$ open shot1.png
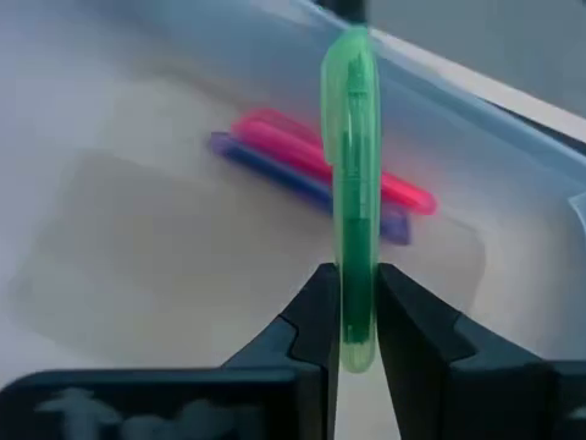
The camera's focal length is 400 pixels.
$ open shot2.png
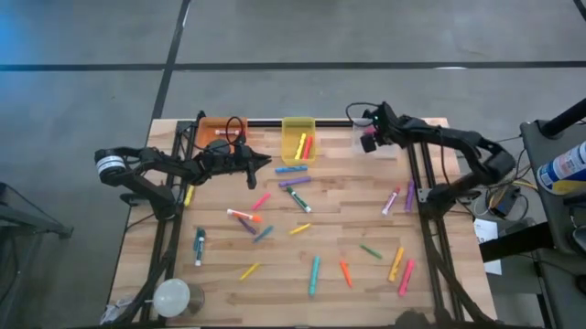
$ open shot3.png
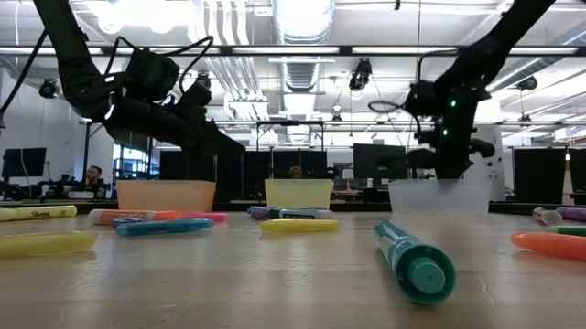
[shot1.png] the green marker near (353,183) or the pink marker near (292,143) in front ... the green marker
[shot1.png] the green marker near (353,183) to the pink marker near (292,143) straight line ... 0.06 m
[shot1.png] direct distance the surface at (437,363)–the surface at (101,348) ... 0.12 m
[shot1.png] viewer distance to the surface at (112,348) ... 0.15 m
